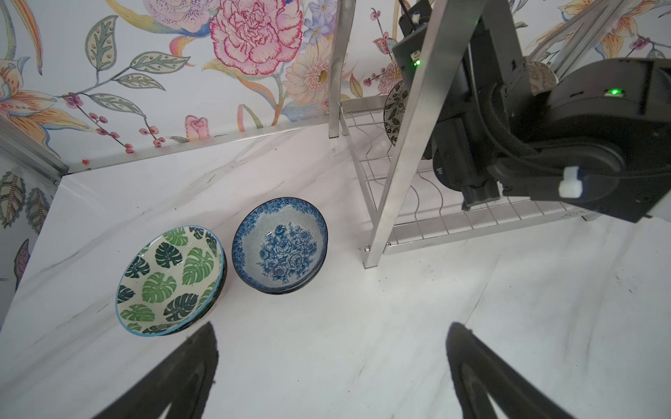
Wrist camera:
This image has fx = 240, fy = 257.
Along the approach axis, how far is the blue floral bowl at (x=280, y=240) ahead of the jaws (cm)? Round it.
Around 21 centimetres to go.
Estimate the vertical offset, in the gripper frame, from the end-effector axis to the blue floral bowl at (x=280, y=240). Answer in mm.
Move the gripper 105 millimetres down.
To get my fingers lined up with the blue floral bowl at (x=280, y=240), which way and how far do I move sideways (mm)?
I'd say 73 millimetres to the left.
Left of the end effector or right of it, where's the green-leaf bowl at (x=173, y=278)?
I'd say left.
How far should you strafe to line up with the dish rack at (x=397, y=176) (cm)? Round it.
5 centimetres to the right, more or less.
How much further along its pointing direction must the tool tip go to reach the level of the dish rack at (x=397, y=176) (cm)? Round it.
Roughly 11 centimetres ahead of the tips.
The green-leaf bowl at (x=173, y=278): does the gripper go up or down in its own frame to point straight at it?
Move the gripper down.
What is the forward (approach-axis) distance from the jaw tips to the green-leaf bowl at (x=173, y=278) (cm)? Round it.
Roughly 18 centimetres.
